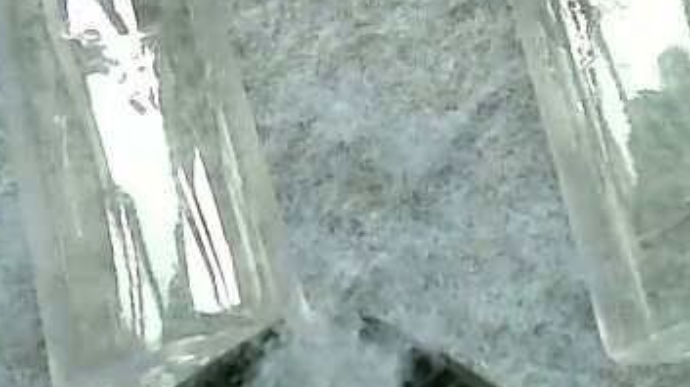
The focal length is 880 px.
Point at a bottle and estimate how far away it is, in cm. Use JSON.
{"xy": [151, 219], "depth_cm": 14.3}
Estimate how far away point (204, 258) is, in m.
0.14
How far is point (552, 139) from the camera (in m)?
0.17
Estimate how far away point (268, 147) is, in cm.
17.9
